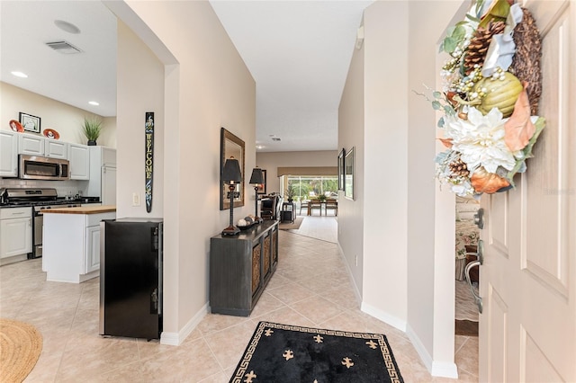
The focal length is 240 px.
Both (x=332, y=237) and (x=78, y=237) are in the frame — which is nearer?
(x=78, y=237)

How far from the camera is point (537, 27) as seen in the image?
63cm

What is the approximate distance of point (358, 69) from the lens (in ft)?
9.07

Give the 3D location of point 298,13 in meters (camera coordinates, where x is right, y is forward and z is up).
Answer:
(0.11, 2.46, 1.84)

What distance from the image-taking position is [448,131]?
2.56 ft

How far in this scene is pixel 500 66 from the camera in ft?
2.18

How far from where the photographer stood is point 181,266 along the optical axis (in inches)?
77.8

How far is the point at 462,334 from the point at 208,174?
2754 millimetres

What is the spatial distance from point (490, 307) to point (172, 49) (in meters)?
2.46

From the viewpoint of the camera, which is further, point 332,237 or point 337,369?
point 332,237

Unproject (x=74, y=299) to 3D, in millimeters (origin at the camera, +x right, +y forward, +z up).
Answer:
(-2446, 2738, -1241)

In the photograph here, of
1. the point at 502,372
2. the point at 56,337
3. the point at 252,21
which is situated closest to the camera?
the point at 502,372

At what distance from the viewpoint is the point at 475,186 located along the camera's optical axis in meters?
0.76

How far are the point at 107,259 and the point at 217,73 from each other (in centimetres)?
210

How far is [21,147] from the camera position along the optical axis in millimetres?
4078

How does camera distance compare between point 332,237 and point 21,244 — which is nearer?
point 21,244

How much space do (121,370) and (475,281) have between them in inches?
146

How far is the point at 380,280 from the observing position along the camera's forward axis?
2.31 m

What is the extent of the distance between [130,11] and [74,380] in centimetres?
237

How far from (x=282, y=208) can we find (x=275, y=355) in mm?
7646

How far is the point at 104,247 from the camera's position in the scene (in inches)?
78.9

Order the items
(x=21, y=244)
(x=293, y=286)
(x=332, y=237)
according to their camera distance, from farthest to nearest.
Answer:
1. (x=332, y=237)
2. (x=21, y=244)
3. (x=293, y=286)

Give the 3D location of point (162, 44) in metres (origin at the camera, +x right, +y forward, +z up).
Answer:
(-0.91, 1.74, 1.07)
